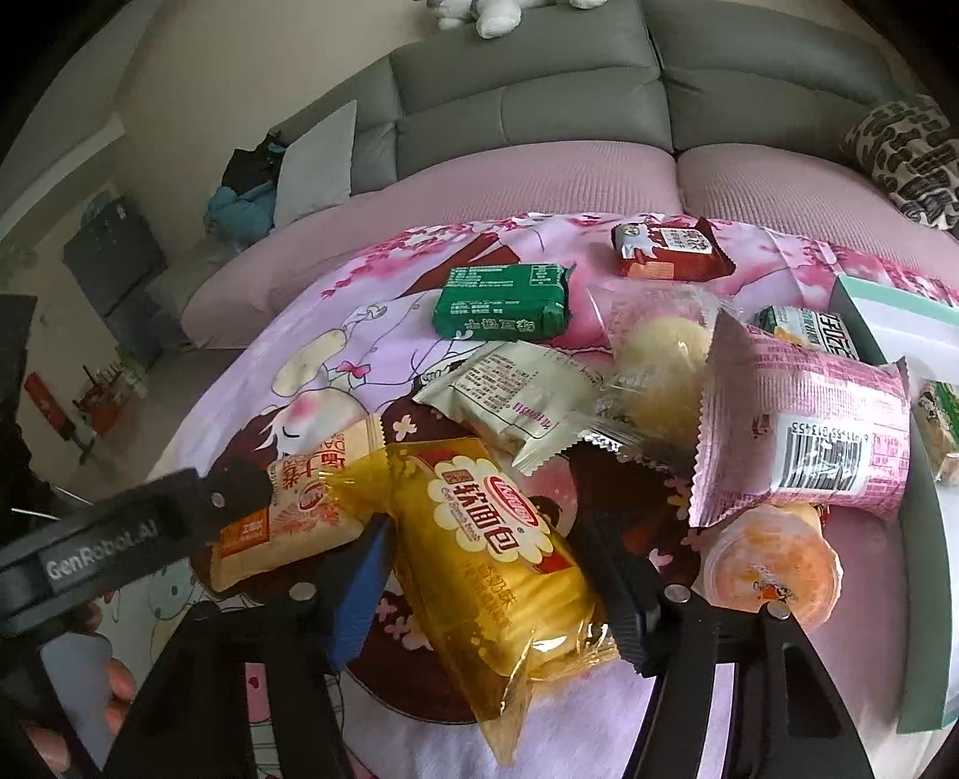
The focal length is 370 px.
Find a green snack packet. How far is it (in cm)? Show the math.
Location: (494, 301)
Edges: (438, 300), (568, 303)
Size in pixels = √((568 - 438)² + (303 - 300)²) = 130 px
Physical size ≈ 7.2 cm
Depth = focal length × physical size / size in pixels = 370 × 7.2 / 130 = 20.5 cm
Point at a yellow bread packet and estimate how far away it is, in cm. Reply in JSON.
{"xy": [501, 598], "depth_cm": 8.1}
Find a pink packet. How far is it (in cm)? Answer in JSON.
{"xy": [797, 423], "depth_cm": 7.2}
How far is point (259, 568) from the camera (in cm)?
13.4
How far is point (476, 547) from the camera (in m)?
0.090
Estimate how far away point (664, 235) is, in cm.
20.6
